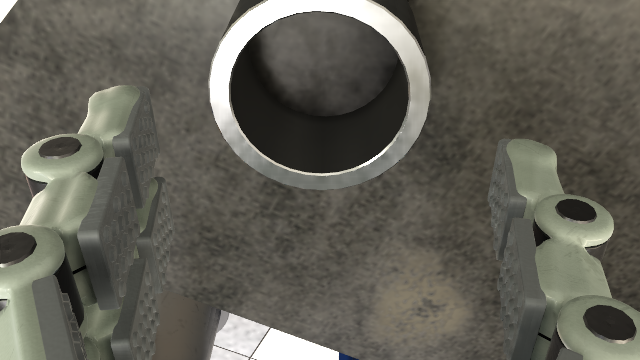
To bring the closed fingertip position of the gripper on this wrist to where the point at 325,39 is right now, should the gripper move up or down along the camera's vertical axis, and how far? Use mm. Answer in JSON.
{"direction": "up", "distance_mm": 74}

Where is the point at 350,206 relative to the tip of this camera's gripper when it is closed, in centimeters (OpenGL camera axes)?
(1.8, -1.7, -22.4)

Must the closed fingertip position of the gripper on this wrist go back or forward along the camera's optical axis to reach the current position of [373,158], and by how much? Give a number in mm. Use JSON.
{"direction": "forward", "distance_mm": 133}

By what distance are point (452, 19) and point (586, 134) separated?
0.352 ft

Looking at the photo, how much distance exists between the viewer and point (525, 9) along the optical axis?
11.63 inches

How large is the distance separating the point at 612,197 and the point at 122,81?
0.980 feet

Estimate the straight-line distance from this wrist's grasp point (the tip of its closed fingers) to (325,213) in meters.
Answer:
0.229

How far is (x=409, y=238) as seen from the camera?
383 mm

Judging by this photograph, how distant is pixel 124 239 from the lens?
10.8 centimetres

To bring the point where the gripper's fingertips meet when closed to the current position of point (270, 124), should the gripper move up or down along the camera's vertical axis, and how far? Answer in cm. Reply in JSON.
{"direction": "up", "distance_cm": 2.9}

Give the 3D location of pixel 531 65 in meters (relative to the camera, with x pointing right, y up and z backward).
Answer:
(0.113, 0.061, -0.312)

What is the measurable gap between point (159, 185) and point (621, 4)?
25.5 centimetres

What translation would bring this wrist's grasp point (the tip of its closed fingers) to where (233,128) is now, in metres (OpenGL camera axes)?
(-0.042, 0.024, -0.126)

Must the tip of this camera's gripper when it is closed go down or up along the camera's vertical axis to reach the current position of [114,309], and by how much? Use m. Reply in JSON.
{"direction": "down", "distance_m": 0.026}

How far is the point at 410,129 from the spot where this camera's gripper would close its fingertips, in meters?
0.131

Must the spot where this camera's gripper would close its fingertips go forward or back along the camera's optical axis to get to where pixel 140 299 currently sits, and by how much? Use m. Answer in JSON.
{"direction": "back", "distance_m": 0.026}

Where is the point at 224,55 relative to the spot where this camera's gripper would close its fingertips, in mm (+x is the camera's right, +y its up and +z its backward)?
(-43, 53, -106)

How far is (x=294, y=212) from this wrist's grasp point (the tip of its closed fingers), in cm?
23.1

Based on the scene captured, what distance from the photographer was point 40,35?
1.028 ft

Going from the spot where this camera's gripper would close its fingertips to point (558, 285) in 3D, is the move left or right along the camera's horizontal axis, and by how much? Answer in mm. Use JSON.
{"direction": "right", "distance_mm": 40}
